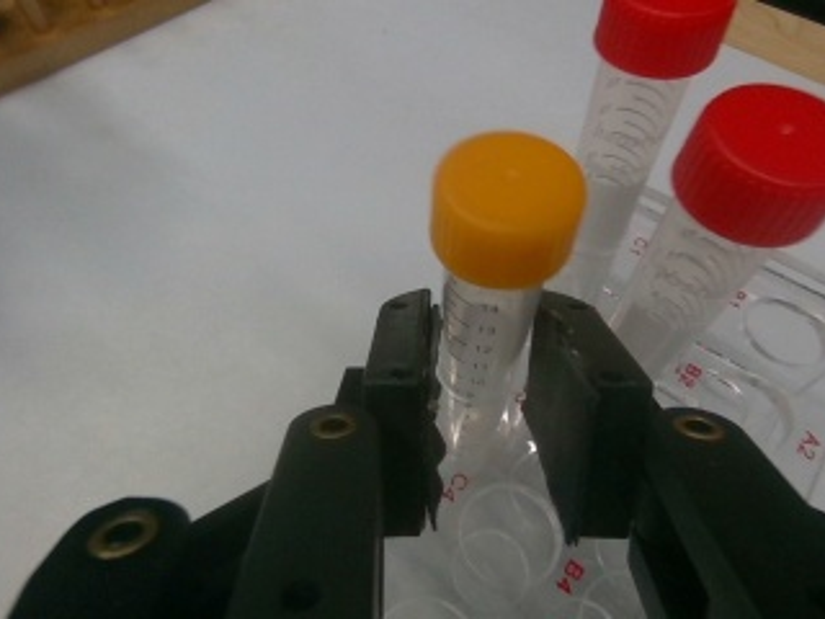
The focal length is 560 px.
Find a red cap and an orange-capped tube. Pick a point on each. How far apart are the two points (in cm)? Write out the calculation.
Red cap: pixel (766, 168), depth ≈ 6.8 cm
Orange-capped tube: pixel (509, 179), depth ≈ 5.9 cm
Difference in the image plane ≈ 3.3 cm
Depth difference = 6.8 - 5.9 = 0.9 cm
Total distance = √(difference in the image plane² + depth difference²) = √(3.3² + 0.9²) = 3.4 cm
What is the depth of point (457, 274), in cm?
6.4
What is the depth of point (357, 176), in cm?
24.6
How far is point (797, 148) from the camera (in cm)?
6.9
